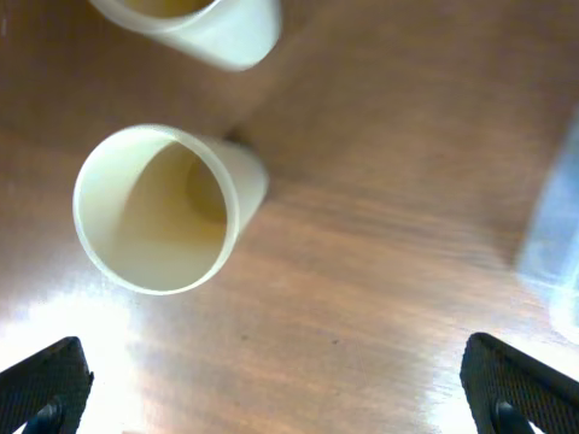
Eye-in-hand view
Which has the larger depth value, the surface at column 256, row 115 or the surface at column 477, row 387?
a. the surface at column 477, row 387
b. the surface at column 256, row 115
b.
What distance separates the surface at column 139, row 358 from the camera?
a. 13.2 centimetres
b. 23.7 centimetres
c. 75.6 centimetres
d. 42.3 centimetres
d.
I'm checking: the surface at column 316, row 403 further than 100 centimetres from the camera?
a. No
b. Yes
a.
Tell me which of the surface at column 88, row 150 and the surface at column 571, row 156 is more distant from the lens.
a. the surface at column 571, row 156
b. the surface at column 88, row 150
b.
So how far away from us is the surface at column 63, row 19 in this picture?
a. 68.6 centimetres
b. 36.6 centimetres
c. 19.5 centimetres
b.
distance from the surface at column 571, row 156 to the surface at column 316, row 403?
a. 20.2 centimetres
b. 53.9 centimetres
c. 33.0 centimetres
c.
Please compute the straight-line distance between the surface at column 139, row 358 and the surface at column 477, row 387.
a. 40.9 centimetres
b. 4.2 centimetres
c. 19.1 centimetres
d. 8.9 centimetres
a.
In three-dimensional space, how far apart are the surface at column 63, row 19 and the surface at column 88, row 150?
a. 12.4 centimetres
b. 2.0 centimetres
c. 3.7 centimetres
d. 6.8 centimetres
a.
